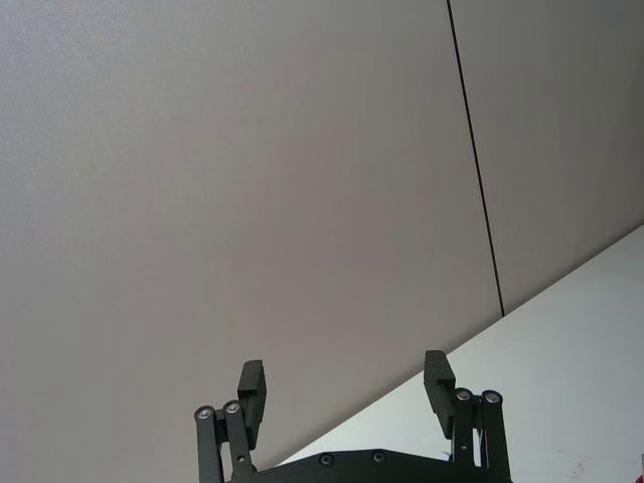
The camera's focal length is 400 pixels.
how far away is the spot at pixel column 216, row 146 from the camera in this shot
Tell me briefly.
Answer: Looks like 33.5 cm.
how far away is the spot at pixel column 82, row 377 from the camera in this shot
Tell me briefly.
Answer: Looks like 31.0 cm.
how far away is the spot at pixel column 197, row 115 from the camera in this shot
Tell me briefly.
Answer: Looks like 32.5 cm.
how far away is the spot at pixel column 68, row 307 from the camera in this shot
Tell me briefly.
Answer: Looks like 30.0 cm.
